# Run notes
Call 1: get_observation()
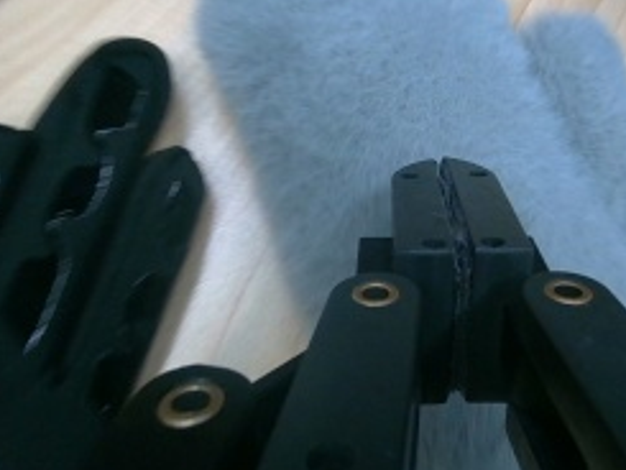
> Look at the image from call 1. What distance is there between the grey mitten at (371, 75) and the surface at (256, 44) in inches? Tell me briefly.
I get 1.3 inches.
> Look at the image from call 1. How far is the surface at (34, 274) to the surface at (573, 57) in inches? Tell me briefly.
Straight line: 6.0 inches.
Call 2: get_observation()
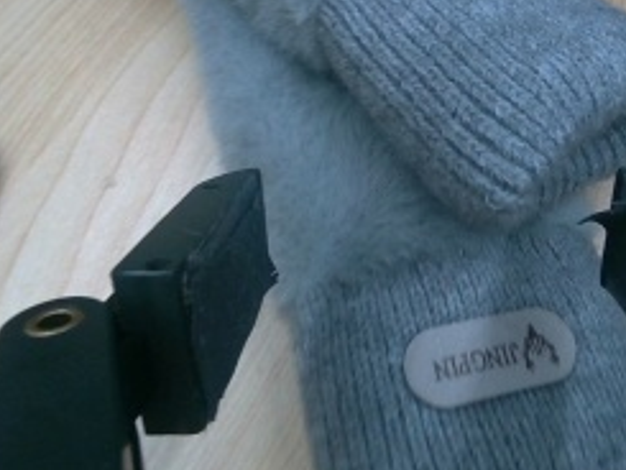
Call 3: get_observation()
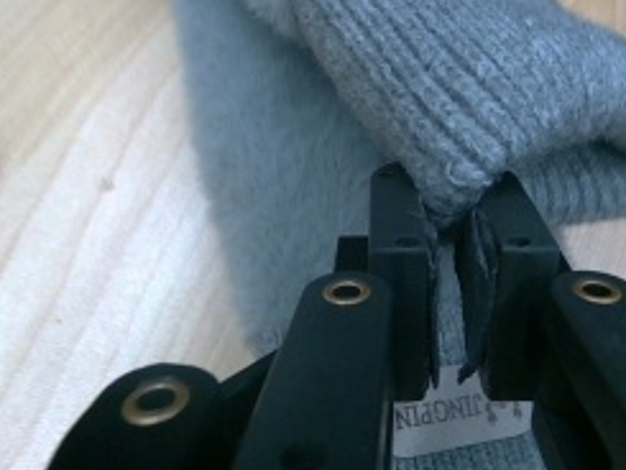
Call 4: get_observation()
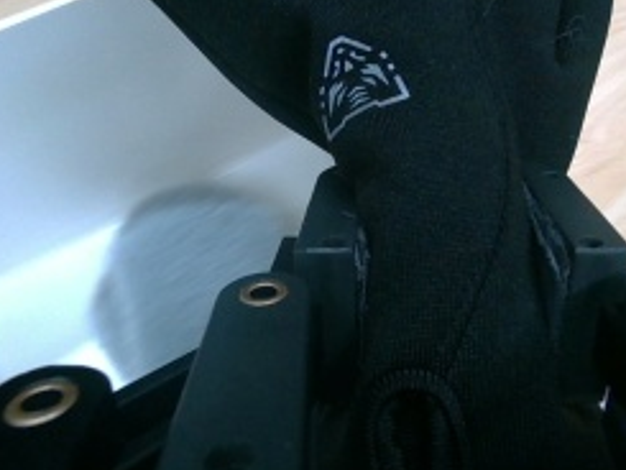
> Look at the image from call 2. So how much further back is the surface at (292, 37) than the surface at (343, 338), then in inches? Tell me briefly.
The gap is 1.0 inches.
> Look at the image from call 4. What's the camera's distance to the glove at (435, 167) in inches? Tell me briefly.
About 3.4 inches.
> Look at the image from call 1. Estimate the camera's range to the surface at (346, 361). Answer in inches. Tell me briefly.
Looks like 2.5 inches.
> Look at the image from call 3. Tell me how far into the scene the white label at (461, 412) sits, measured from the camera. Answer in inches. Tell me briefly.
It's about 4.4 inches away.
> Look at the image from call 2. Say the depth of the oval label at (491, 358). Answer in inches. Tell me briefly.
Roughly 5.0 inches from the viewpoint.
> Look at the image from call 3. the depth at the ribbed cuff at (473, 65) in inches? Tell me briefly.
It's 4.3 inches away.
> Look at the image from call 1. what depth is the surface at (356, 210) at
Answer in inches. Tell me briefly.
Roughly 5.4 inches.
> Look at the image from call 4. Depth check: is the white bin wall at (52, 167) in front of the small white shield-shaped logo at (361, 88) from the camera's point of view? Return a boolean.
False
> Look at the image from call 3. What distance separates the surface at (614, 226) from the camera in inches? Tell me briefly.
I'd say 6.5 inches.
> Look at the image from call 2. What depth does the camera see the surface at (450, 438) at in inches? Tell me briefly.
Roughly 4.8 inches from the viewpoint.
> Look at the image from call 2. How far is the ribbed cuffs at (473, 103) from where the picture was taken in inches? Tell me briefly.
It's about 4.9 inches away.
